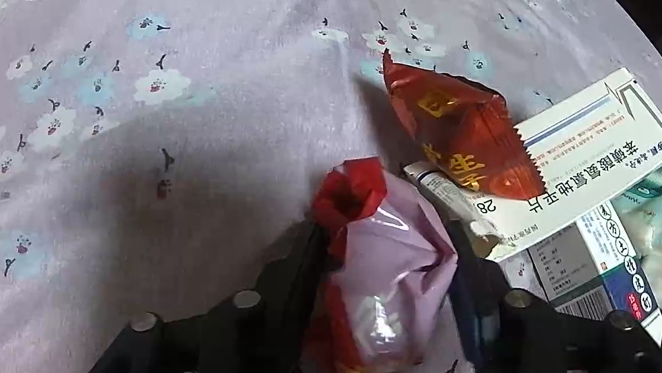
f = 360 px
the torn red foil packet width (real) ... 1.4 inches.
camera depth of the torn red foil packet ... 4.8 inches.
distance camera to the flat white medicine box ... 5.1 inches.
depth of the blue-and-white carton ... 4.7 inches.
farther object (the crumpled plastic wrapper | the flowered tablecloth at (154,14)) ... The flowered tablecloth.
